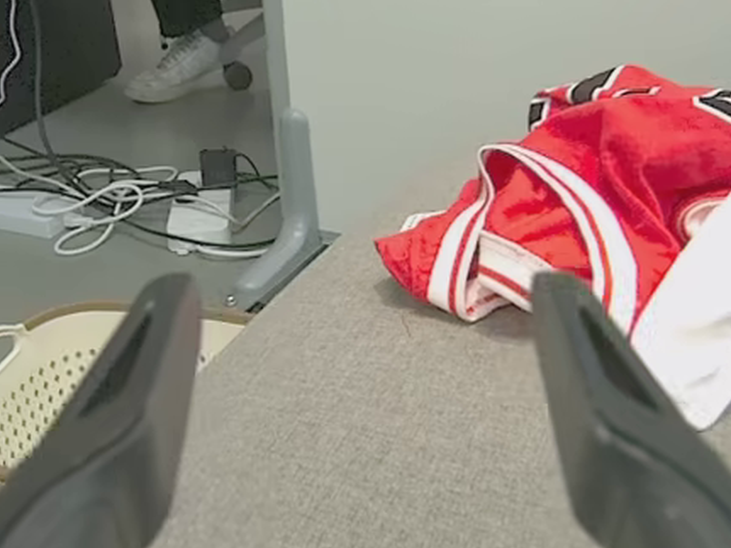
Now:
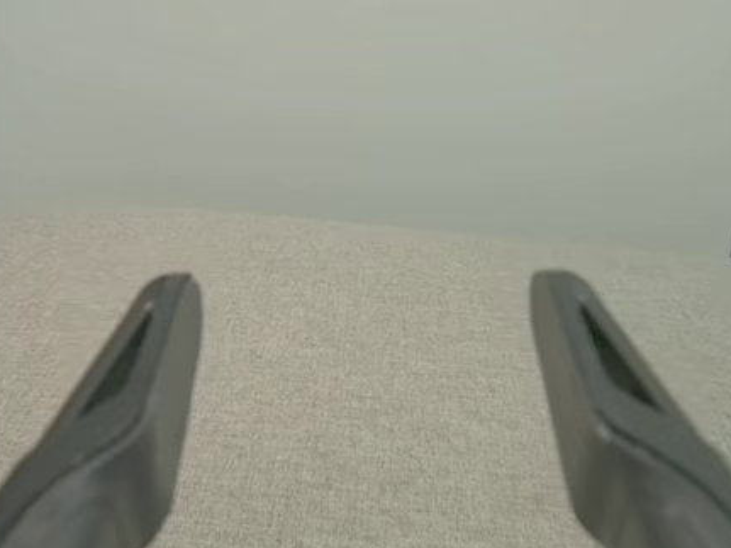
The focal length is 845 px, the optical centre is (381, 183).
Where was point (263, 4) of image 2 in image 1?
out of view
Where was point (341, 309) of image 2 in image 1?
out of view
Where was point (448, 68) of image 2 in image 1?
out of view
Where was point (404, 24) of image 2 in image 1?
out of view
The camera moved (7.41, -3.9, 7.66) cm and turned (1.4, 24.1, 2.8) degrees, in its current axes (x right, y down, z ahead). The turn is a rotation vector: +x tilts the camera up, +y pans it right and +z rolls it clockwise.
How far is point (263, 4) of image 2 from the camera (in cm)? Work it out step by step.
Same point in image 1: out of view, so can't triangulate
Depth by eye ≈ 74.5 cm
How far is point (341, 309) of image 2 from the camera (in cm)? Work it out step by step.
Same point in image 1: out of view, so can't triangulate
Depth by eye ≈ 41.4 cm
